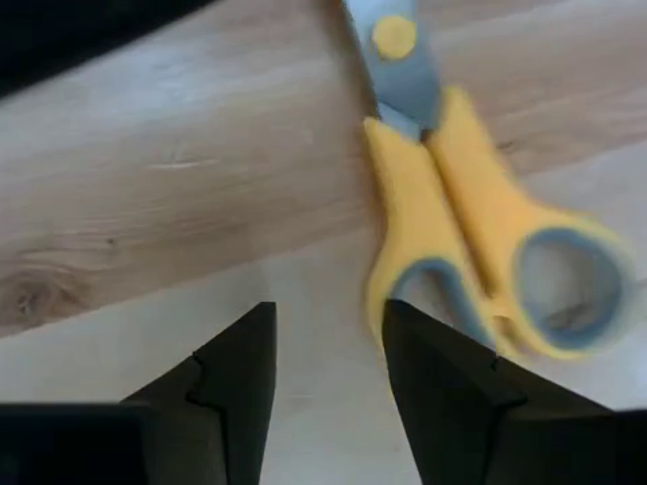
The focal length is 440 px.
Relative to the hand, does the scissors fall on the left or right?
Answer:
Hmm, right.
